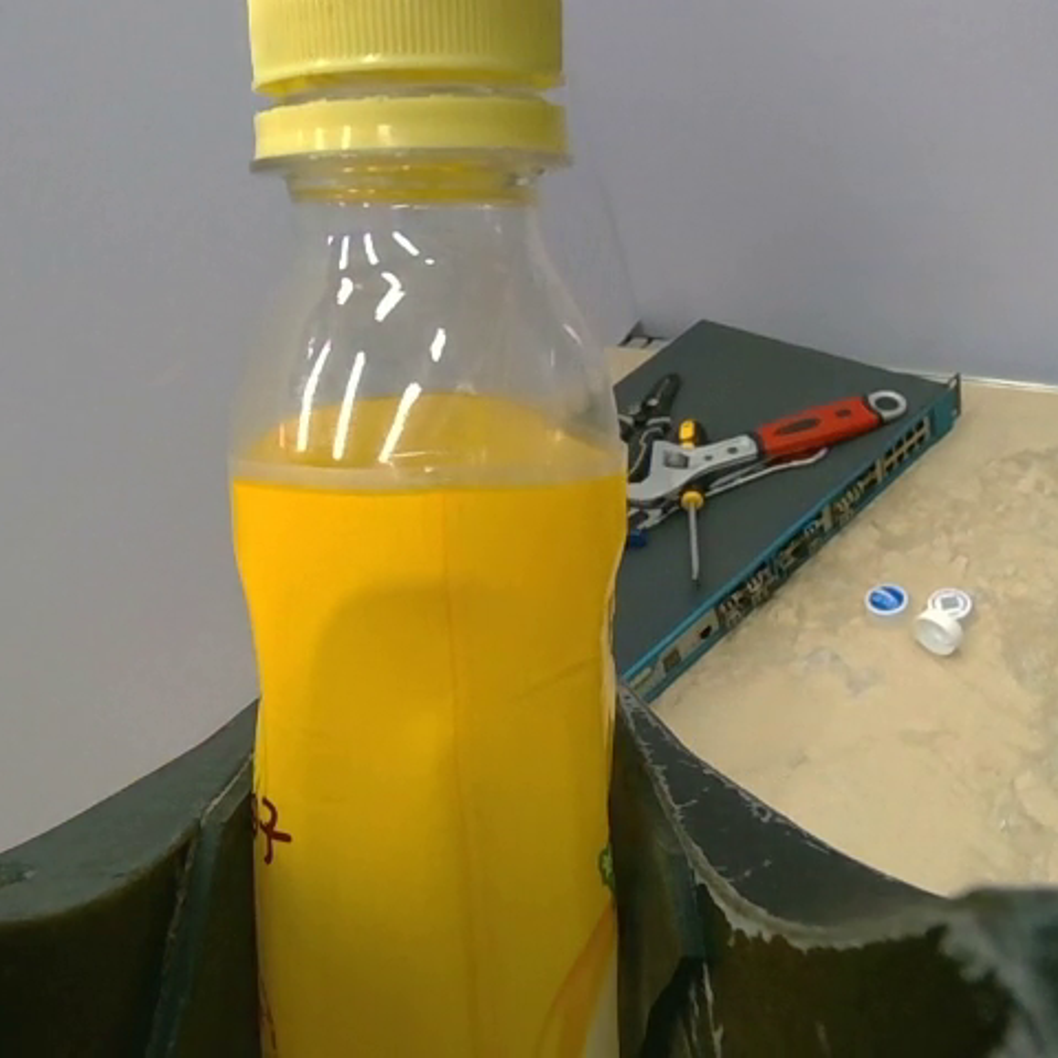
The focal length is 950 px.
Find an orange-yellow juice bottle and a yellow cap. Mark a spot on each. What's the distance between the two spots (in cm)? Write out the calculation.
Orange-yellow juice bottle: pixel (430, 490), depth ≈ 9.0 cm
Yellow cap: pixel (474, 42), depth ≈ 8.8 cm
Offset in the image plane ≈ 4.2 cm
Depth offset = 9.0 − 8.8 = 0.2 cm
Distance = √(offset in the image plane² + depth offset²) = √(4.2² + 0.2²) = 4.2 cm
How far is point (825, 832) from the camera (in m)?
0.592
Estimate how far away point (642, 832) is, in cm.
9.1
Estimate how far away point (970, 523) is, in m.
0.735
